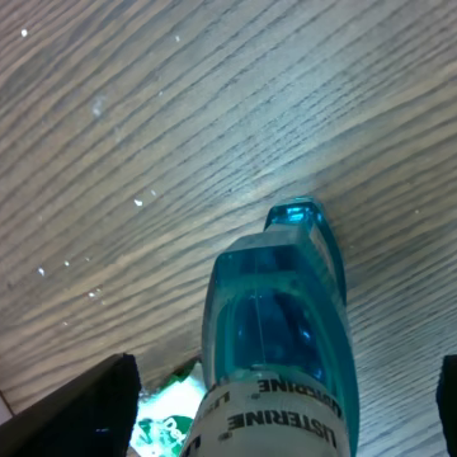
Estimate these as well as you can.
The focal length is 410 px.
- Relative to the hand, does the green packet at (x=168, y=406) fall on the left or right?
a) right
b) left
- b
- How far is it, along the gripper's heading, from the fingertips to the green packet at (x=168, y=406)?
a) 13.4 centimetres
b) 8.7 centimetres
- b
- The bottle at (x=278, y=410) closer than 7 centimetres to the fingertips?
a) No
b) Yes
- b
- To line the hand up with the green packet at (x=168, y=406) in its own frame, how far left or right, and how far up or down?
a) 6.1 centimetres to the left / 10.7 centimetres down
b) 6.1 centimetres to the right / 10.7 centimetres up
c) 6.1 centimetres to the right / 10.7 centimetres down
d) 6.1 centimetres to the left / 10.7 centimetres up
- a
